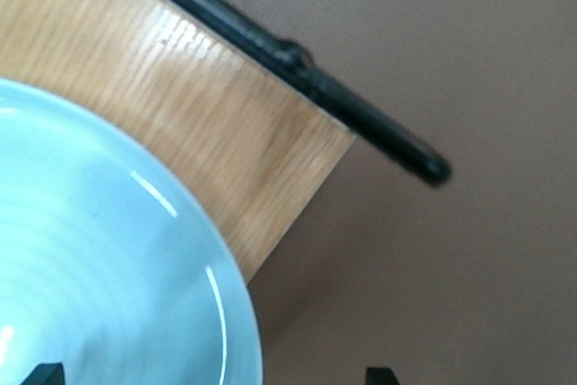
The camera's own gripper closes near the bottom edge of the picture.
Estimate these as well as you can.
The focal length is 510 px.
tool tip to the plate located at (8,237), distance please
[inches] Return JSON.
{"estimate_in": 3}
